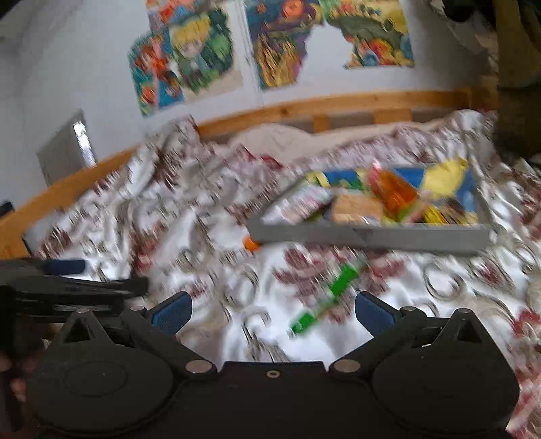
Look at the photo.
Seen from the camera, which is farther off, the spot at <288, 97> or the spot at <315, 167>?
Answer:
the spot at <288, 97>
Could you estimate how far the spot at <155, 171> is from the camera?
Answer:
approximately 591 mm
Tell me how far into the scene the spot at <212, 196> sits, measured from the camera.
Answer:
approximately 549 mm
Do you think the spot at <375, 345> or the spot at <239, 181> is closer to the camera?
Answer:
the spot at <375, 345>
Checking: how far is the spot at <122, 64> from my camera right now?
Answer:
approximately 800 mm
